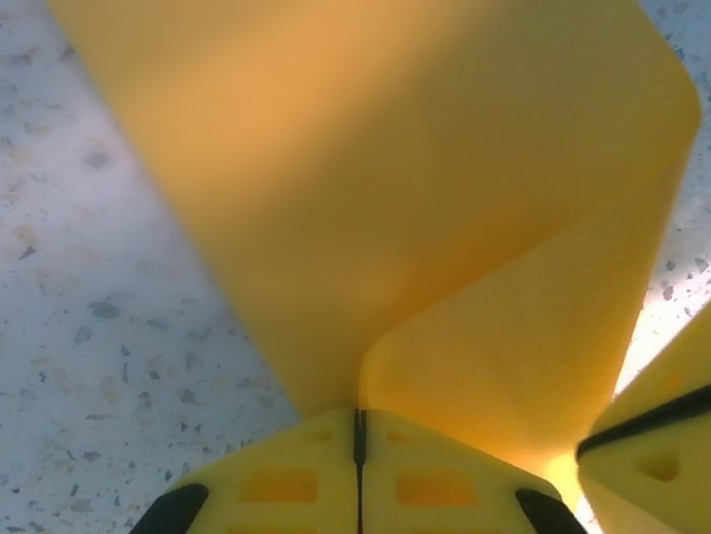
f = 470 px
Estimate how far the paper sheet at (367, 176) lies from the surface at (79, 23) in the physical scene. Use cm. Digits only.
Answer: 5.4
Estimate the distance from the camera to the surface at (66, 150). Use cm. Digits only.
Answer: 8.0
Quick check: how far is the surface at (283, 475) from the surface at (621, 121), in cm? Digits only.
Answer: 9.2
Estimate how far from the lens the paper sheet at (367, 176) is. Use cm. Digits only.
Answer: 8.8
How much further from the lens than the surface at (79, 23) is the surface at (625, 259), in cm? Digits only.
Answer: 2.3
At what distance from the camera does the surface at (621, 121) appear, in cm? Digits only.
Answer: 9.5
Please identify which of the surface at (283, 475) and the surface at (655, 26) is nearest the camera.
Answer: surface at (283, 475)
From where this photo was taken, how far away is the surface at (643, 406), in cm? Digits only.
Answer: 6.2
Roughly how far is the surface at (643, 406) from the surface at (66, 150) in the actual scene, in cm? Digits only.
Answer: 9.7
